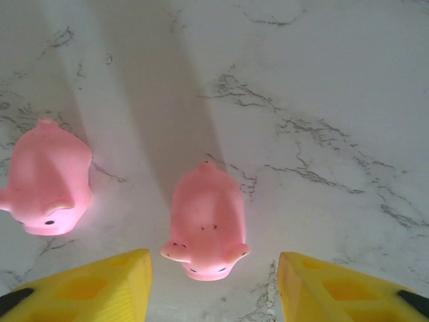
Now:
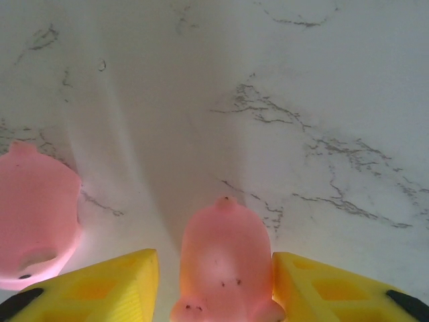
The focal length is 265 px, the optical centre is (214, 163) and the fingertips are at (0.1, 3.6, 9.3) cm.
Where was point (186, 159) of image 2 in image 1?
[177, 136]
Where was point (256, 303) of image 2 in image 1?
[228, 243]
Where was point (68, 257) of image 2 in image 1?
[81, 213]
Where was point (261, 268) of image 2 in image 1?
[233, 217]
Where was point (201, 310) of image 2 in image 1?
[185, 247]
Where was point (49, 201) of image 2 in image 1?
[67, 165]
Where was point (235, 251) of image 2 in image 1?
[211, 203]
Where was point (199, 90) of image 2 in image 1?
[188, 80]
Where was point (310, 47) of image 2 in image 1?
[281, 43]
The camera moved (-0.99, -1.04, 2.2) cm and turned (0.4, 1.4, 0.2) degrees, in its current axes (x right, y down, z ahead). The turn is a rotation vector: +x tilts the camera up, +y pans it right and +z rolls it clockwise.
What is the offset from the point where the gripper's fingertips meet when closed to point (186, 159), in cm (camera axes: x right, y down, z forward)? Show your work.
Same point in image 1: (177, 136)
Lens distortion: small
Without the rotation = (177, 136) rotated by (-0.4, -1.4, -0.2) degrees = (170, 138)
Parallax in y = 138 - 159 = -21 px
Pixels from centre = 138 - 163 = -25 px
Depth = (focal length * move down - pixels from centre * move ahead) / parallax = (265 * (-1.04) - (-25) * 2.2) / (-21) = (-275.6 - (-55)) / (-21) = -220.6 / (-21) = 10.5 cm
Right of the camera = (x - centre x) * depth / focal length = (186 - 214) * 10.5 / 265 = -1.1 cm
Down from the camera = (y - centre y) * depth / focal length = (159 - 163) * 10.5 / 265 = -0.2 cm
Offset = (right, down, depth) - fingertips = (-1.1, -0.2, 10.5) - (0.1, 3.6, 9.3) = (-1.2, -3.8, 1.2) cm
Between the fingers? no
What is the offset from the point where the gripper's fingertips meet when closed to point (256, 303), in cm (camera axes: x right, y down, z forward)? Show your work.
Same point in image 1: (228, 243)
Lens distortion: small
Without the rotation = (228, 243) rotated by (-0.4, -1.4, -0.2) degrees = (222, 245)
Parallax in y = 245 - 303 = -58 px
Pixels from centre = 245 - 163 = 82 px
Depth = (focal length * move down - pixels from centre * move ahead) / parallax = (265 * (-1.04) - 82 * 2.2) / (-58) = (-275.6 - 180.4) / (-58) = -456 / (-58) = 7.9 cm
Right of the camera = (x - centre x) * depth / focal length = (256 - 214) * 7.9 / 265 = 1.3 cm
Down from the camera = (y - centre y) * depth / focal length = (303 - 163) * 7.9 / 265 = 4.2 cm
Offset = (right, down, depth) - fingertips = (1.3, 4.2, 7.9) - (0.1, 3.6, 9.3) = (1.2, 0.6, -1.4) cm
Between the fingers? yes
